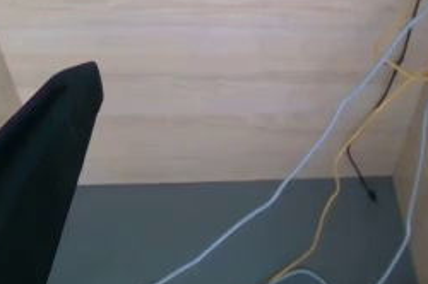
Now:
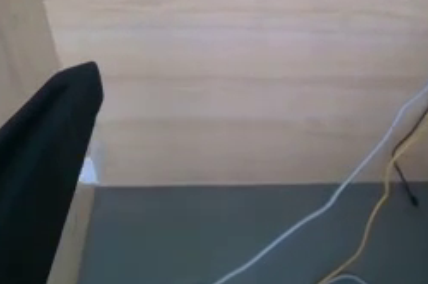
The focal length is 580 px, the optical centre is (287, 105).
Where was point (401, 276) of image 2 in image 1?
[355, 270]
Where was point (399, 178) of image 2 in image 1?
[355, 173]
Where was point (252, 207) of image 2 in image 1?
[209, 204]
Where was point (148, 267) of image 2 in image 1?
[102, 264]
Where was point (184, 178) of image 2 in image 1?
[141, 176]
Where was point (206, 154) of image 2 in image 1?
[160, 151]
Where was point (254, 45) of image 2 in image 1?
[197, 41]
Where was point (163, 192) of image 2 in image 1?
[120, 190]
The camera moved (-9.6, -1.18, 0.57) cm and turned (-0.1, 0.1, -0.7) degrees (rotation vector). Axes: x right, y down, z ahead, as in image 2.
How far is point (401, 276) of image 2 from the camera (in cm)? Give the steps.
In image 1: (355, 270)
Lens distortion: small
Corrected for the turn = (355, 270) rotated by (0.1, -0.1, 0.7) degrees = (352, 270)
Disparity in x = 352 - 401 = -49 px
Pixels from centre = 352 - 287 = 65 px
Depth = (focal length * move right - pixels from centre * move ahead) / disparity = (580 * (-9.6) - 65 * 0.57) / (-49) = (-5568 - 37.05) / (-49) = -5605.05 / (-49) = 114.4 cm
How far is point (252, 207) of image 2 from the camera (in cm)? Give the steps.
In image 1: (209, 204)
Lens distortion: small
Corrected for the turn = (209, 204) rotated by (0.1, -0.1, 0.7) degrees = (207, 202)
Disparity in x = 207 - 252 = -45 px
Pixels from centre = 207 - 287 = -80 px
Depth = (focal length * move right - pixels from centre * move ahead) / disparity = (580 * (-9.6) - (-80) * 0.57) / (-45) = (-5568 - (-45.6)) / (-45) = -5522.4 / (-45) = 122.7 cm
